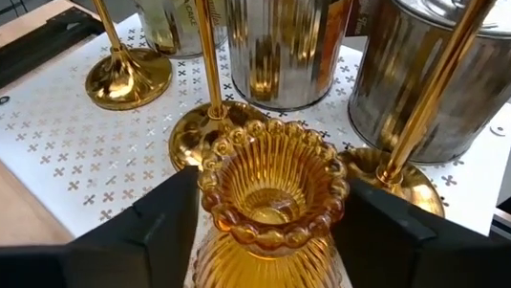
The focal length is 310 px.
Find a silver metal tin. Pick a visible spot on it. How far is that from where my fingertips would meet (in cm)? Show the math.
Where the fingertips would meet: at (268, 176), depth ≈ 10.9 cm
Silver metal tin: at (288, 4), depth ≈ 15.7 cm
Ahead = object depth − fingertip depth = 15.7 − 10.9 = 4.8 cm
Right of the fingertips ≈ 1.5 cm
Down from the fingertips ≈ -7.9 cm
Total distance = √(ahead² + right² + down²) = √(4.8² + 1.5² + (-7.9)²) = 9.4 cm
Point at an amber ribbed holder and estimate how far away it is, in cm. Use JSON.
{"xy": [273, 186], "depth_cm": 9.8}
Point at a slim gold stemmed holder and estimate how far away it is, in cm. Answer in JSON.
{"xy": [379, 166], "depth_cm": 14.9}
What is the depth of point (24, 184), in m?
0.188
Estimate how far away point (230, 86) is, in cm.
23.1
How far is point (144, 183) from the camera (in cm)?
18.0
